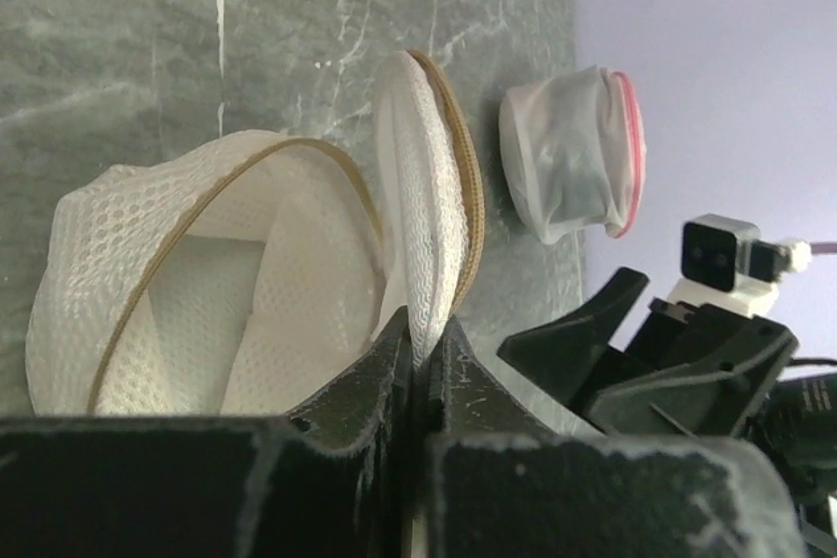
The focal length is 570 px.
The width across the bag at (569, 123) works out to 4.7 in.
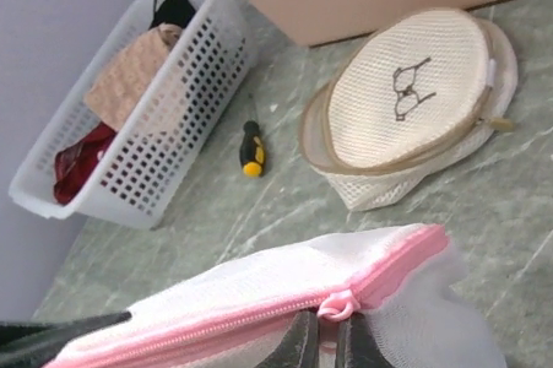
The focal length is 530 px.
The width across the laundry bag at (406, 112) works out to 7.2 in.
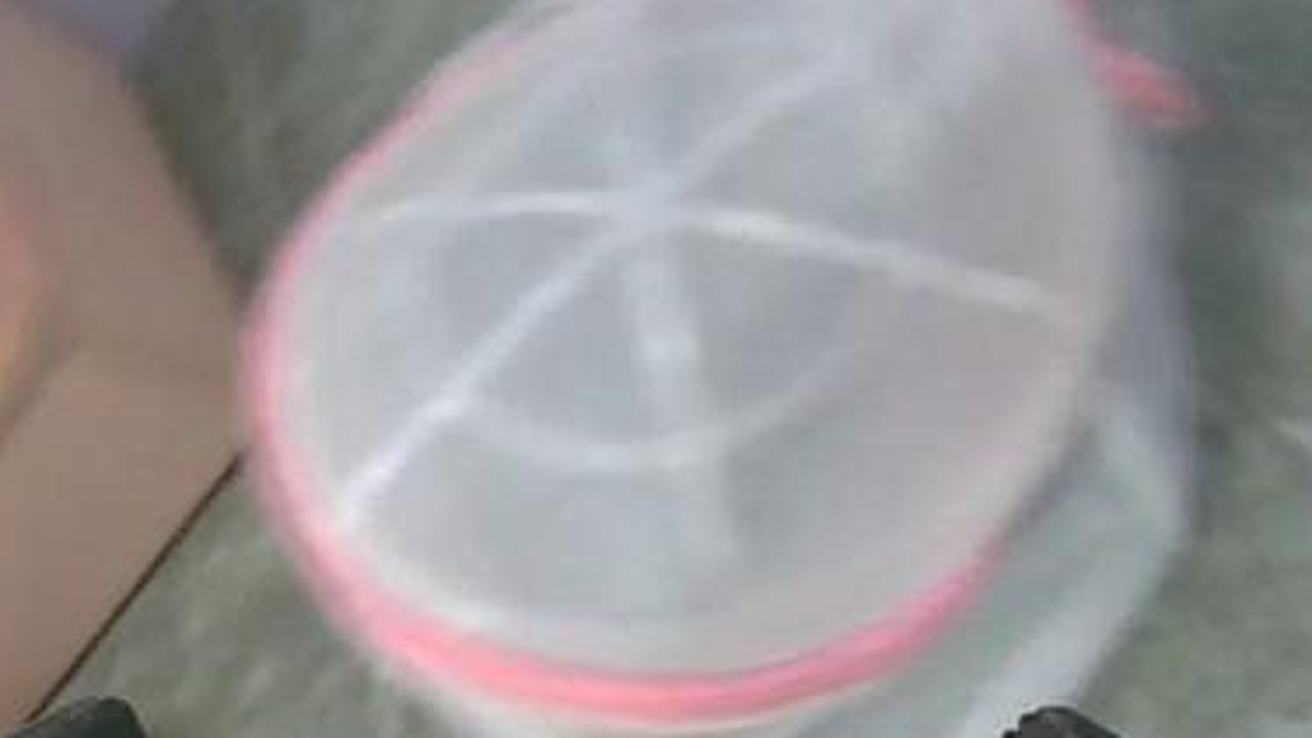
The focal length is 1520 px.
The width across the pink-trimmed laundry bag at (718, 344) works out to 6.2 in.
